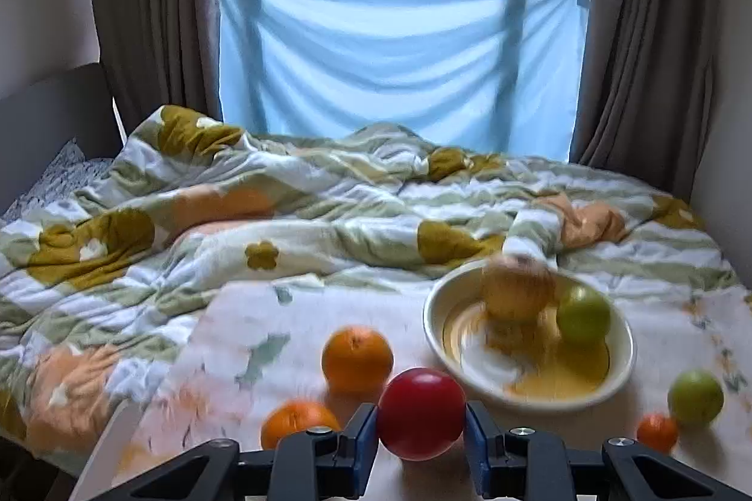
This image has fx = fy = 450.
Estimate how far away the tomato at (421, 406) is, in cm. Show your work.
Real span ≈ 3.0 cm
Opposite edges: (421, 368), (421, 461)
Span in pixels = 461 − 368 = 93 px
Depth = focal length × real span ÷ span in pixels = 450 × 3.0 ÷ 93 = 14.5 cm
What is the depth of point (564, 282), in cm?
46.2
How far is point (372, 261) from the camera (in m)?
0.84
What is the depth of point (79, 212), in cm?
81.9
